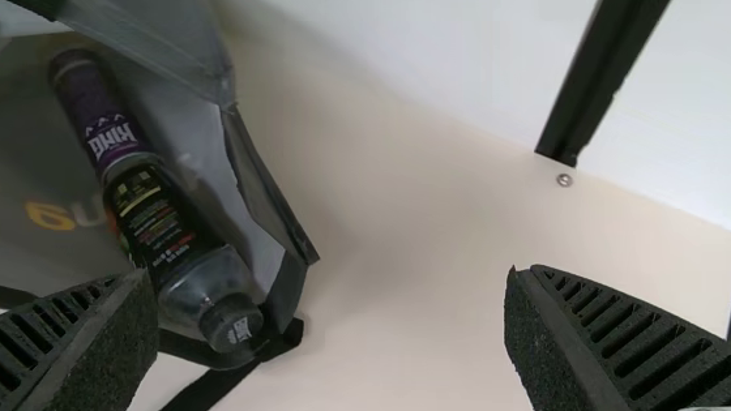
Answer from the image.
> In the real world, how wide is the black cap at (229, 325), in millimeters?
Around 40 mm, I'd say.
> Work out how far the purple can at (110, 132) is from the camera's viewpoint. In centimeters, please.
42.6 cm.
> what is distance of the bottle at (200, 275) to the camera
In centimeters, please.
It's 35.0 cm away.
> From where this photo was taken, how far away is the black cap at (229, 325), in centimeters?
That's 34.3 cm.
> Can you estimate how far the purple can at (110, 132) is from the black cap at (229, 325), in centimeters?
About 20.9 cm apart.
